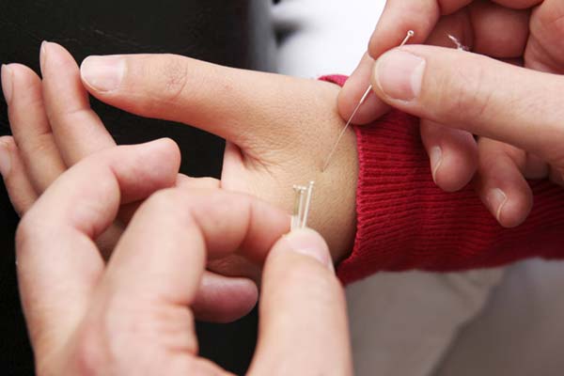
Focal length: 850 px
<question>What's the end-to-end length of the acupuncture needle at (355, 111)? Report lengths in centimetres. Say it as you would aloud.</question>
<answer>Six centimetres</answer>
